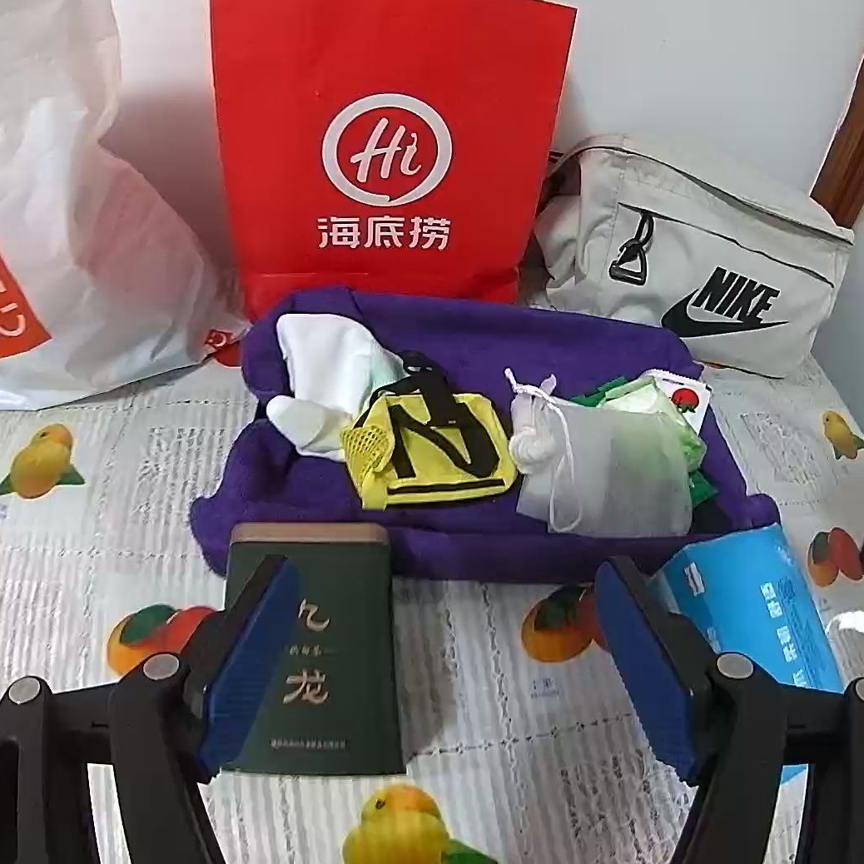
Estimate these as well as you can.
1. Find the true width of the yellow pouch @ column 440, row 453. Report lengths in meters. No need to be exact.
0.10 meters
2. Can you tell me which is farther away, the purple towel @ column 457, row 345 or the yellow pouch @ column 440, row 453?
the purple towel
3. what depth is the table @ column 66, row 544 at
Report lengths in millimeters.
261 millimeters
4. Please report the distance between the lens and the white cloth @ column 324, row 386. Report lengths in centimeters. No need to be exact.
32 centimeters
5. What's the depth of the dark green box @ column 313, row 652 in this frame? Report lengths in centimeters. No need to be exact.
20 centimeters
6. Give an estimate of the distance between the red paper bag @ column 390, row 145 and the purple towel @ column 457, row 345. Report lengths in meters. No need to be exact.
0.17 meters
